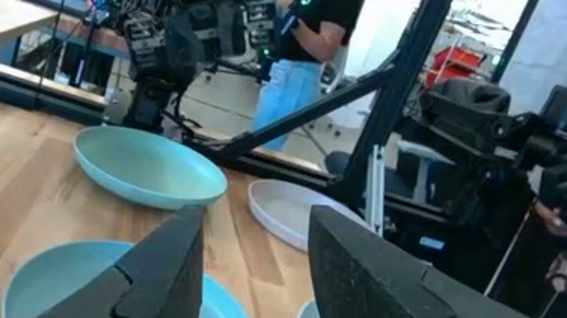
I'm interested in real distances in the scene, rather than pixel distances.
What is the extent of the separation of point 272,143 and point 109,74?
1.077 m

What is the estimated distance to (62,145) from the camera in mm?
614

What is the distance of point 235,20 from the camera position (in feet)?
1.917

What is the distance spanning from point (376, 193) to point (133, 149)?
0.383 meters

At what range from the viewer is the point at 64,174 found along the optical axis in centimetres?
54.4

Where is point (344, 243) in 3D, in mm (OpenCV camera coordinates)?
(10, 14, 87)

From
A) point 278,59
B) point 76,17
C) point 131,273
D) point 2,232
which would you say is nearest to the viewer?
point 131,273

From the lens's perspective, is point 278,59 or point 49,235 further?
point 278,59

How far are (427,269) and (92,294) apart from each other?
0.050 metres

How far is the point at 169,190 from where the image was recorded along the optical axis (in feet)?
2.013

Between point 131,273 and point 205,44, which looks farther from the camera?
point 205,44

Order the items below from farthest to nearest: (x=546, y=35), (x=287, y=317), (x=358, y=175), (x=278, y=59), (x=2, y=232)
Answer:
(x=546, y=35), (x=278, y=59), (x=358, y=175), (x=287, y=317), (x=2, y=232)

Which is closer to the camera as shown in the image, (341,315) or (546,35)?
(341,315)

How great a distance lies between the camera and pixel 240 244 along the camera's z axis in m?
0.559

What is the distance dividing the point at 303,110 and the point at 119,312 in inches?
29.13

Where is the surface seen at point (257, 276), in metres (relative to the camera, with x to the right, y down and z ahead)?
(-0.029, 0.121, 0.508)

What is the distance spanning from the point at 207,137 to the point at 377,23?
130.05 inches

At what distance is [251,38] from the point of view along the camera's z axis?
618mm

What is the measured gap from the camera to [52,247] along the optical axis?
37.5 centimetres

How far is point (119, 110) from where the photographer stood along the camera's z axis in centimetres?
74.7

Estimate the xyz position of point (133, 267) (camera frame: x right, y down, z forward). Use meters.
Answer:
(-0.023, 0.016, 0.072)

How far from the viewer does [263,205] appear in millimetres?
682

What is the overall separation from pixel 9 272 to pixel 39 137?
0.294 meters
